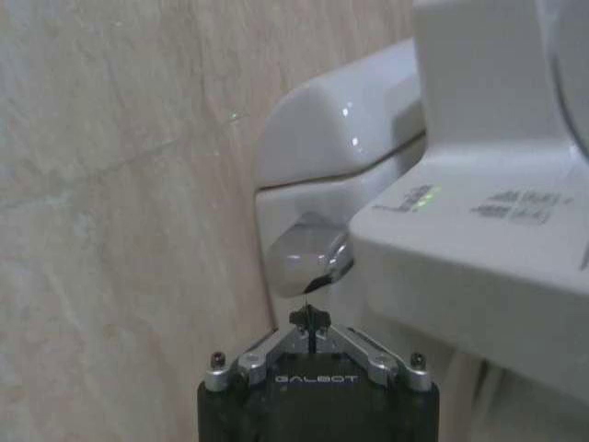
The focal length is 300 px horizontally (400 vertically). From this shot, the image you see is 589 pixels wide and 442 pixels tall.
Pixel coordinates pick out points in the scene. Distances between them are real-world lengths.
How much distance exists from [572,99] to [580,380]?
11.3 centimetres

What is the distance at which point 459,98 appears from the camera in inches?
7.51

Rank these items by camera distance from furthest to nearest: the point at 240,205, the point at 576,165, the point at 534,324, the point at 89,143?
the point at 240,205 > the point at 89,143 > the point at 576,165 > the point at 534,324

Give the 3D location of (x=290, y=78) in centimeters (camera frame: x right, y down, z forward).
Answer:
(-0.6, -15.7, 41.7)

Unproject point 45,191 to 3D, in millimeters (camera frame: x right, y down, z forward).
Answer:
(-219, -23, 259)

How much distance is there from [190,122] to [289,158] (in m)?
0.124

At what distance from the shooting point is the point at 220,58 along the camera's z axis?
1.158ft

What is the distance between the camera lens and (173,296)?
0.327m

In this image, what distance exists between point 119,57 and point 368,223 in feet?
0.903

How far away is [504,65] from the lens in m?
0.168

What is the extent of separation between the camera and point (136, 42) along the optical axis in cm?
29.8

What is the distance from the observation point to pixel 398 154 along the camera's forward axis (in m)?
0.252

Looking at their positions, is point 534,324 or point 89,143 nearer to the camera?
point 534,324

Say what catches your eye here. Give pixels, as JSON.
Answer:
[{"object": "chrome flush lever", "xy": [307, 256]}]

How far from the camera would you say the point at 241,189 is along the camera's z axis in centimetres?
37.4

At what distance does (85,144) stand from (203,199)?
0.119m

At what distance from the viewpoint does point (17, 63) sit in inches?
9.69

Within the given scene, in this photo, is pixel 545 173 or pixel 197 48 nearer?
pixel 545 173
